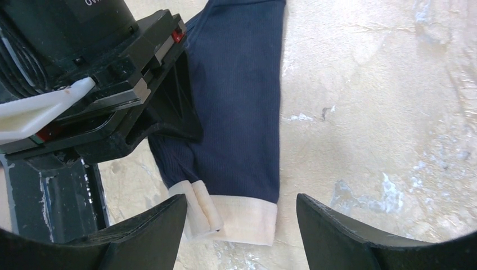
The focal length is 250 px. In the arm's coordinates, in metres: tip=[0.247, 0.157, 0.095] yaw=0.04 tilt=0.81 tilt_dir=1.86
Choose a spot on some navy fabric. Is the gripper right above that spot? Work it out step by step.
Navy fabric: pixel (234, 30)
Going straight down, the gripper lands at: (262, 180)
Offset right in the picture ≈ -0.026 m
Offset up in the picture ≈ 0.147 m
Picture right, in the arm's axes = (cos(yaw), sin(yaw)) = (cos(0.04), sin(0.04)) = (0.999, 0.040)
Picture up, in the arm's axes = (-sin(yaw), cos(yaw)) = (-0.040, 0.999)
Move = offset right · picture right + offset up · picture up = -0.026 · (0.999, 0.040) + 0.147 · (-0.040, 0.999) = (-0.032, 0.146) m
Goal = tip + move = (0.247, 0.157) + (-0.032, 0.146) = (0.215, 0.303) m
Length of the move = √((-0.032)² + 0.146²) = 0.149 m
Lined up (within 0.02 m)? 0.149 ≥ 0.02, so no
